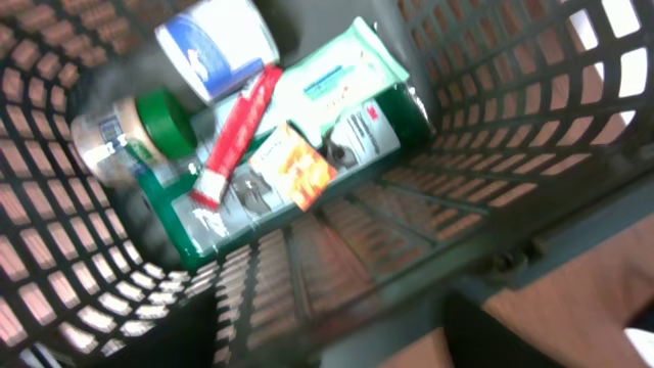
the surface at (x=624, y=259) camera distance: 0.466 meters
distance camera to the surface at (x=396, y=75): 0.357 meters
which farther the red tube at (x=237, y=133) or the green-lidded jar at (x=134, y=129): the red tube
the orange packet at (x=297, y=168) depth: 0.324 meters
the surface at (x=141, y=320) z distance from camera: 0.250 meters
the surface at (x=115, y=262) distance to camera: 0.294 meters
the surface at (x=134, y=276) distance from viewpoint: 0.301 meters
